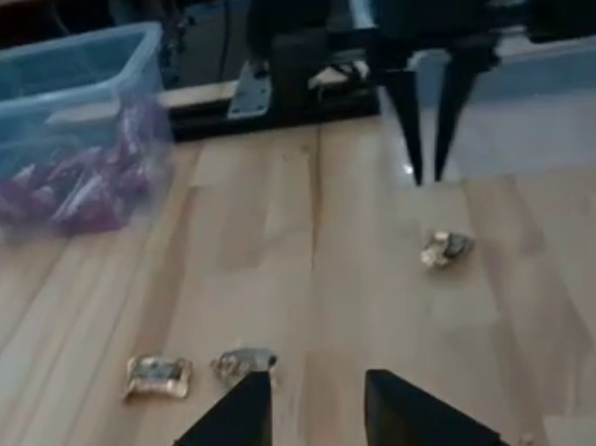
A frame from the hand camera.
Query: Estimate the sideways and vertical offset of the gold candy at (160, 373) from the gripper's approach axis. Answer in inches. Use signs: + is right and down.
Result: -3.2, 5.0
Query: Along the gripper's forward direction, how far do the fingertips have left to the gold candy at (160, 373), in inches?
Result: 9.9
